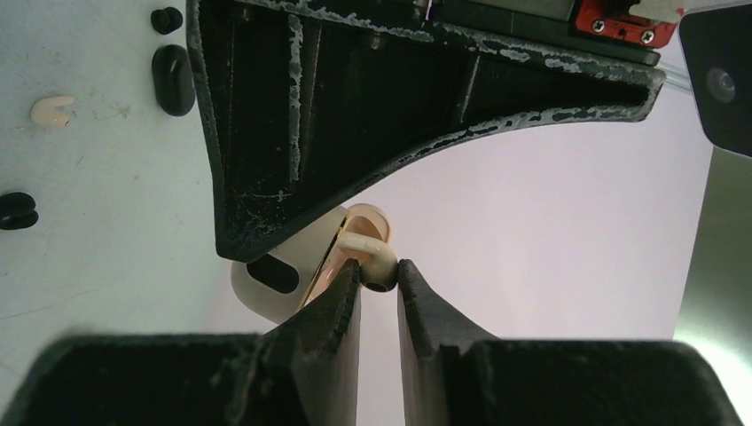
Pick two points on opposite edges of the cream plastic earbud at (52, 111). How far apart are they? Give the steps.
Actual size ≈ 2.1 cm
Edge pixels: (52, 97), (52, 128)
Size in the image = 128 - 97 = 31 px
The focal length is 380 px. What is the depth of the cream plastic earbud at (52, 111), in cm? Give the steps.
Depth = focal length · actual size / size in the image = 380 · 2.1 / 31 = 25.7 cm
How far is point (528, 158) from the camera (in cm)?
80.7
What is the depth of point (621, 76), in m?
0.073
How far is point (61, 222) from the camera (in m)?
0.285
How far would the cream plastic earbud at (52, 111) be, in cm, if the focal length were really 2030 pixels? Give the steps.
Depth = focal length · actual size / size in the image = 2030 · 2.1 / 31 = 137.5 cm
